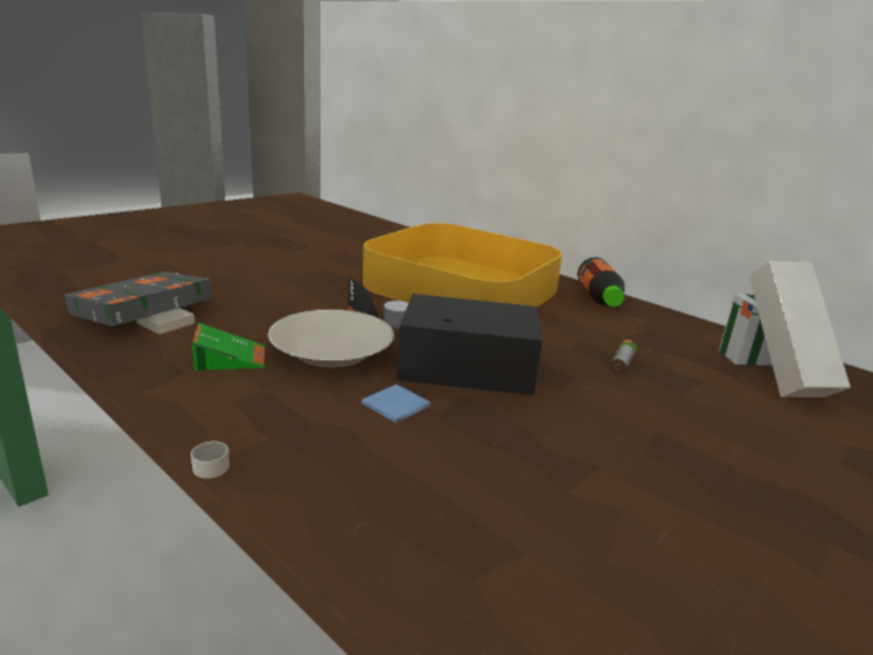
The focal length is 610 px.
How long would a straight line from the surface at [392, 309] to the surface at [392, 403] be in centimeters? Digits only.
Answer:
22.0
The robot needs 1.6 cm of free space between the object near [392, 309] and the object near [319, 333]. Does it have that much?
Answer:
Yes.
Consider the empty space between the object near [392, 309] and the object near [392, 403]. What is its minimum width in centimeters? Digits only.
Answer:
17.0
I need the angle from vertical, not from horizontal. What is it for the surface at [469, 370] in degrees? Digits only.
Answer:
0
